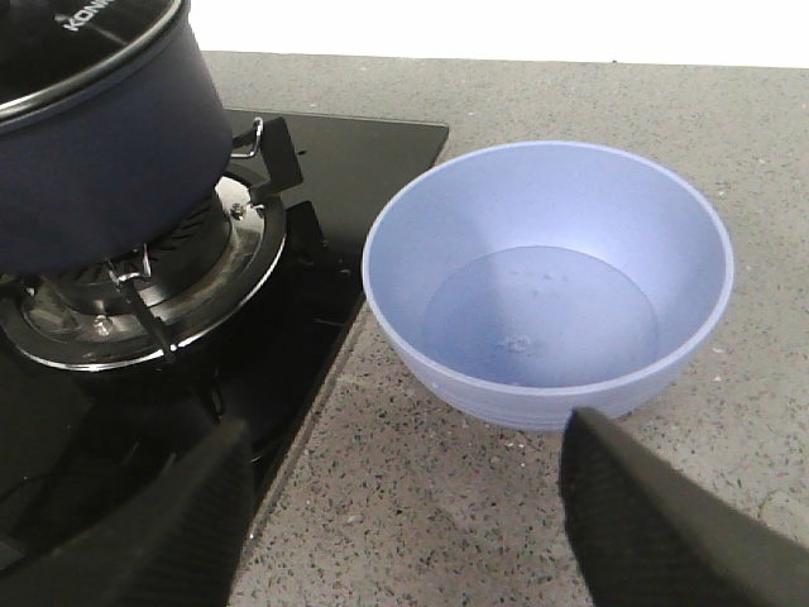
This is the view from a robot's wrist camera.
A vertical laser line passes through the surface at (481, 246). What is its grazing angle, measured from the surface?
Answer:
28°.
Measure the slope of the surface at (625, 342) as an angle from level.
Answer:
44°.
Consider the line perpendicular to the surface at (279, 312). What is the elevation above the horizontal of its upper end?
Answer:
88°.
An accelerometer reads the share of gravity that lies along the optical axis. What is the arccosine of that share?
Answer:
42°.
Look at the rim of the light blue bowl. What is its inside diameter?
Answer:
14 cm.
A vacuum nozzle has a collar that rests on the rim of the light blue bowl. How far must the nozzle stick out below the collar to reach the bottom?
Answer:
7 cm.
